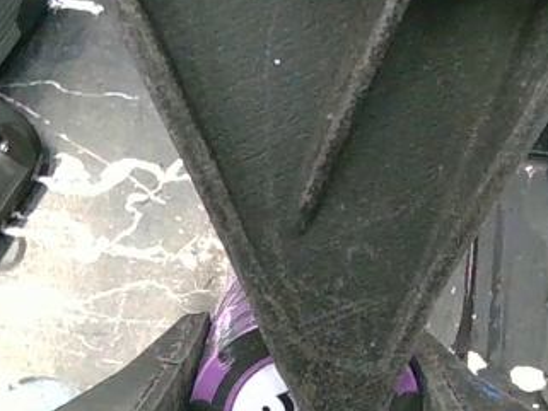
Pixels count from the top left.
> Please tell me whether the surface at column 410, row 24 or the surface at column 454, row 292 is farther from the camera.
The surface at column 454, row 292, I'd say.
> Please report the distance between the lens and the surface at column 166, row 185.
Approximately 0.391 m.
> The surface at column 454, row 292 and the surface at column 166, row 185: distance?
About 0.175 m, straight-line.
> Need the closer of the surface at column 506, row 225 and the surface at column 342, row 248 to the camera.
The surface at column 342, row 248, by the look of it.
> Depth of the surface at column 137, row 34 from the viewer?
Approximately 0.086 m.
> distance the surface at column 506, row 225 and the surface at column 410, row 24
~0.307 m
> Give the depth of the surface at column 185, row 234 relative to the camera.
0.379 m, roughly.
